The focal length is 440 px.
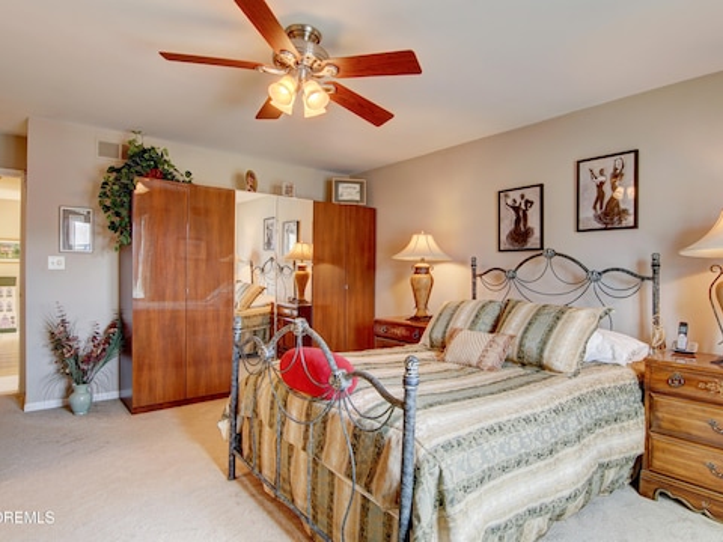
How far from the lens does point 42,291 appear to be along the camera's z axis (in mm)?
3989

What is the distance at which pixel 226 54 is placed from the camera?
2.52 metres

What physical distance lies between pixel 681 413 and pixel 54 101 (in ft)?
14.6

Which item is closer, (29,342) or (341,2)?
(341,2)

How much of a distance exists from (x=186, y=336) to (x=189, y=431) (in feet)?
3.01

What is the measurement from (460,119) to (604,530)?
2.76 meters

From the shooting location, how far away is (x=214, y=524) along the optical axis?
213 cm

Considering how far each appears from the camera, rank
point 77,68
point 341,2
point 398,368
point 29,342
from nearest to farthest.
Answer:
point 341,2, point 398,368, point 77,68, point 29,342

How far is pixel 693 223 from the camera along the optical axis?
2.45 m

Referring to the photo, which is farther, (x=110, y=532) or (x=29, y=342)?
(x=29, y=342)

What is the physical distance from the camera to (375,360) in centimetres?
257

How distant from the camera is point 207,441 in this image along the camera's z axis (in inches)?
125

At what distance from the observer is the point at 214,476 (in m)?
2.62

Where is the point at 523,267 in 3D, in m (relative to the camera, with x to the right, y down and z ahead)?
(1.30, -0.03, 3.42)

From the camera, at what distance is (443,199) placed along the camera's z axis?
13.6 ft

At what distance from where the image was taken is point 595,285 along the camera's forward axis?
295 centimetres

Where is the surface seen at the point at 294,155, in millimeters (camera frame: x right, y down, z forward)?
(-664, -1179, 4643)

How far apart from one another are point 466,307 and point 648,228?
1.29 meters

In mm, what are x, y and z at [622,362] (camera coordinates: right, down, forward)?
(1496, 522, 2382)

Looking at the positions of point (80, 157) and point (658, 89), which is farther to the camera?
point (80, 157)

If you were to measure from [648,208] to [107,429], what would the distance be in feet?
13.4

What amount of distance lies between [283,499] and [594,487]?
1.48 meters

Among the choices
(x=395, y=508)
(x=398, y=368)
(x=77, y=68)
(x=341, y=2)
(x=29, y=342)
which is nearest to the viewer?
(x=395, y=508)
